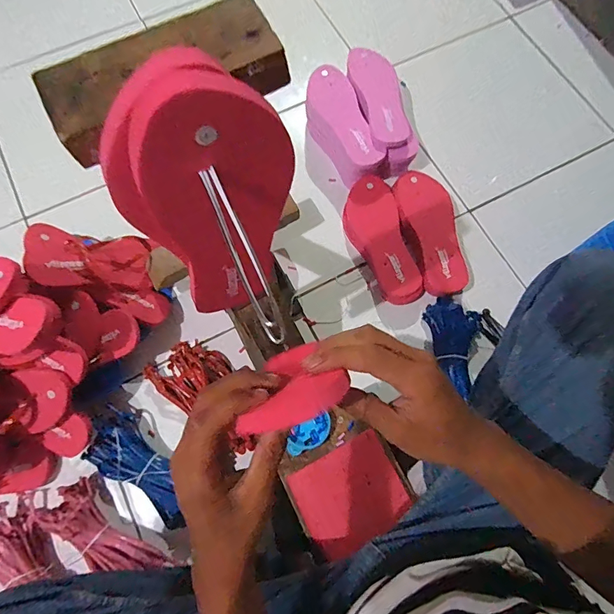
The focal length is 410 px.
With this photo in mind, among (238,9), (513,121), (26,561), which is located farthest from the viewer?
(513,121)

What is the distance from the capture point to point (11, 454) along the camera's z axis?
0.625 meters

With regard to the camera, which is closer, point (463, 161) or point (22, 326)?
point (22, 326)

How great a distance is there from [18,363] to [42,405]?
6.9 cm

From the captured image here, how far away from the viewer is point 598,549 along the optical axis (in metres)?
0.320

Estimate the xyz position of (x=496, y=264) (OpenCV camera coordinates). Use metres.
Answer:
(0.369, -0.083, 0.806)

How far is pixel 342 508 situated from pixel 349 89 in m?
0.736

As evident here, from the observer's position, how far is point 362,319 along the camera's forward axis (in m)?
0.752

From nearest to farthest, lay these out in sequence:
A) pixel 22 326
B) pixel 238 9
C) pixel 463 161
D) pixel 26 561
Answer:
1. pixel 238 9
2. pixel 22 326
3. pixel 26 561
4. pixel 463 161

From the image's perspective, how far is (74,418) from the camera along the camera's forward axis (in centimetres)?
61.8

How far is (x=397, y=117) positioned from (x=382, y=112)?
30 millimetres

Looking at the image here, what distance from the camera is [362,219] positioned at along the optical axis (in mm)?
775

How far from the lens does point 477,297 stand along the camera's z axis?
2.715ft

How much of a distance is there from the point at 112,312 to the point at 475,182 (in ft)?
2.972

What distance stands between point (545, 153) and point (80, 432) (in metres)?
1.077

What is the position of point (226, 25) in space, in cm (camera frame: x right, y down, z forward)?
(-4.6, -16.0, 23.5)

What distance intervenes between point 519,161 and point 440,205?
14.76 inches

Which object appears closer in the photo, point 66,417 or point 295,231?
point 66,417

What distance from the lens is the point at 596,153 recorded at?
2.126 ft

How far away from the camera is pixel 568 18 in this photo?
0.954 m

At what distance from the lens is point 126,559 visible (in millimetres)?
603

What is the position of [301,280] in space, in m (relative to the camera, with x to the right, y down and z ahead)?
(-0.010, -0.049, 0.778)

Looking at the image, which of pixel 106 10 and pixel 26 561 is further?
pixel 106 10
